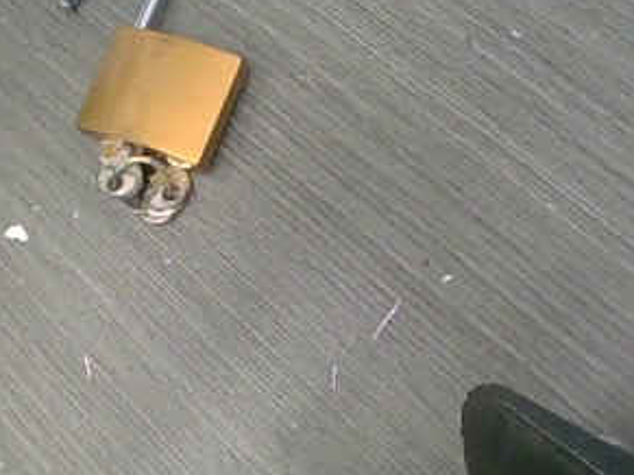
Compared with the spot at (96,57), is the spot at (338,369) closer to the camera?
Yep.
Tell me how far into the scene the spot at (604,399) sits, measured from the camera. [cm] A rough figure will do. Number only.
28
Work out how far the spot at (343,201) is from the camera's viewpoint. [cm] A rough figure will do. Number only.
31
